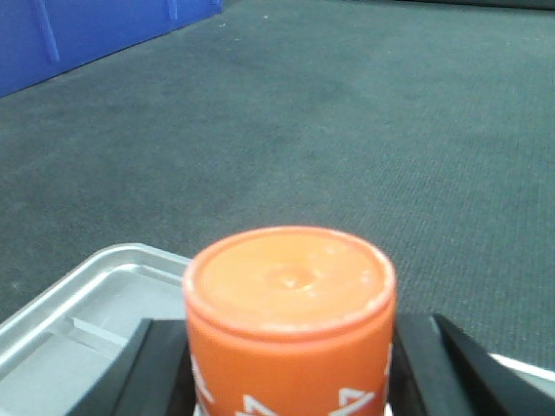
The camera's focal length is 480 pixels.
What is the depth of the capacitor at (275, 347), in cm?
8.4
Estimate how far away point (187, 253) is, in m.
0.237
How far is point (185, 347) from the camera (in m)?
0.092
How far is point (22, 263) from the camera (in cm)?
23.3
